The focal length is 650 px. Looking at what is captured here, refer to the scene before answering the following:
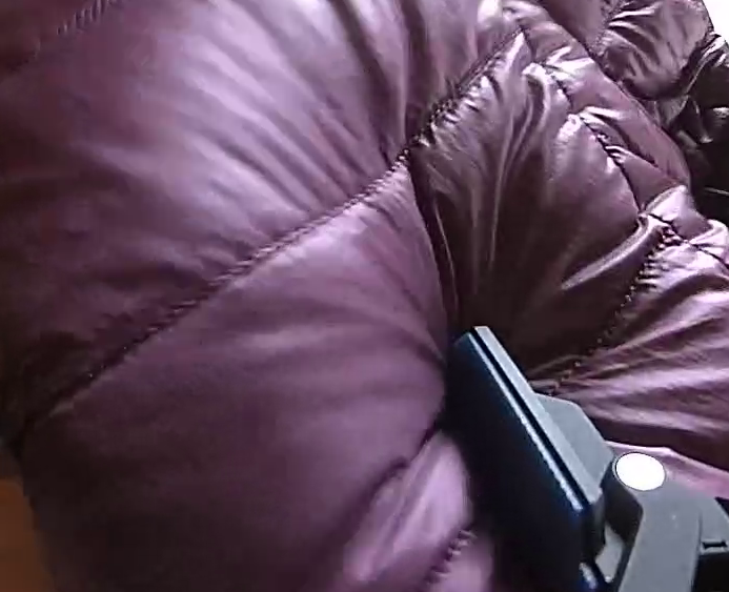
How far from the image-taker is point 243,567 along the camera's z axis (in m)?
0.09

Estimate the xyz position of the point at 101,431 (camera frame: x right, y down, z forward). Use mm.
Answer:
(-38, 22, 91)

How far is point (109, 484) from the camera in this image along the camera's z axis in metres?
0.09

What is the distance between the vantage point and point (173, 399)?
0.09 m

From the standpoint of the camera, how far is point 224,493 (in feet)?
0.29

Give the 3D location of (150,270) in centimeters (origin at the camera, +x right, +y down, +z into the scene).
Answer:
(-3.3, -0.4, 9.7)

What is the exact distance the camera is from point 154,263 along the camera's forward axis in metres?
0.10

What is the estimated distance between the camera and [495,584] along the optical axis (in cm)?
9.2

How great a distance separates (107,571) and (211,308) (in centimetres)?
4.6

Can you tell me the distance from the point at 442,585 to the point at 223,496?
35 mm

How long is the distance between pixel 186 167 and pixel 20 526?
11.7 centimetres

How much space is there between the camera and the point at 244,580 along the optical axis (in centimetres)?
8.6

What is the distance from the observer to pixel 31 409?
0.09m

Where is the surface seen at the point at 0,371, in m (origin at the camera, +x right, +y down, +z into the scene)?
(-0.059, 0.015, 0.095)

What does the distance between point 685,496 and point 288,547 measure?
5.6 cm

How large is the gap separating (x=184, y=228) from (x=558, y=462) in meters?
0.07

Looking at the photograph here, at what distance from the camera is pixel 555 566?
87 millimetres
